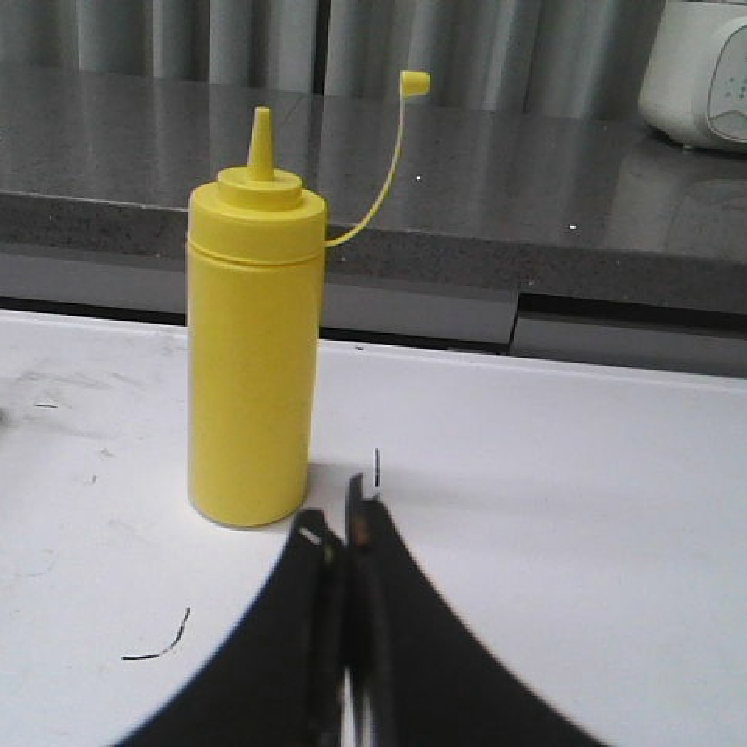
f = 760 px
Prompt: What's the approach-axis offset to the bottle at pixel x=252, y=374 from the fingertips?
[A] 0.226 m
[B] 0.135 m
Response: A

Prompt: On which side, left or right, of the fingers is the bottle at pixel x=252, y=374?
[A] right
[B] left
Response: B

